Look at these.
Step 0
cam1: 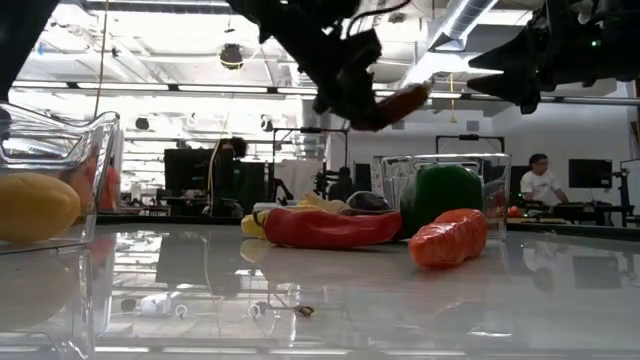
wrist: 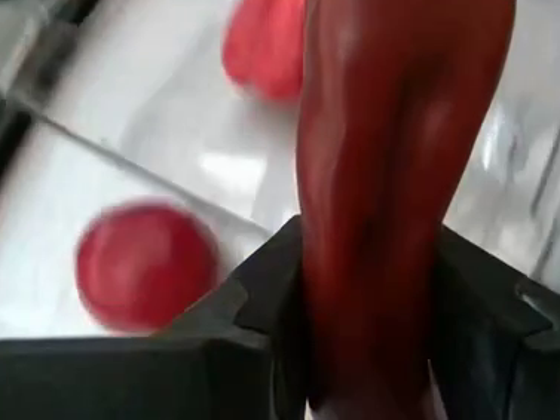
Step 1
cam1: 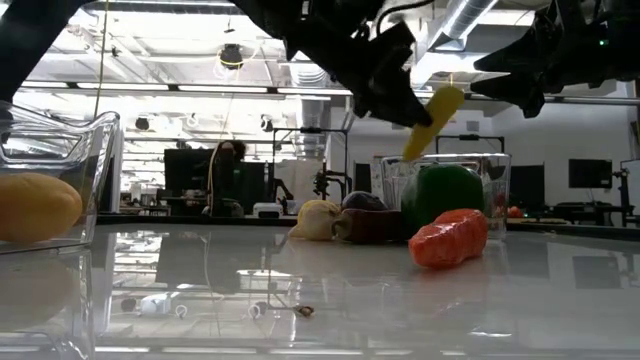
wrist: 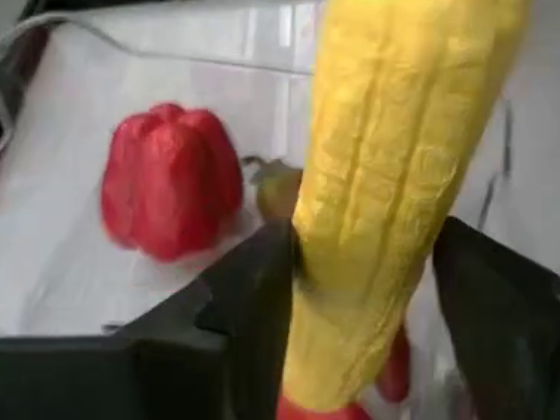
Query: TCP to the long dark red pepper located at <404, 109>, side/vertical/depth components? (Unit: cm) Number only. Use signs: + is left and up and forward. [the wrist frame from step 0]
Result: (-0.2, +3.8, -2.9)
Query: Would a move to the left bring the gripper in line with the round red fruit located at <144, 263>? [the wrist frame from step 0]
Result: Yes
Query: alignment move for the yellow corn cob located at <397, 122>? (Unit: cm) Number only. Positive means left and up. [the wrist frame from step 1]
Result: (-0.3, +3.3)
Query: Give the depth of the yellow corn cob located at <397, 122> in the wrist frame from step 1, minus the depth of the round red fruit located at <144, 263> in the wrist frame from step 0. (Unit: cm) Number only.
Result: -13.6
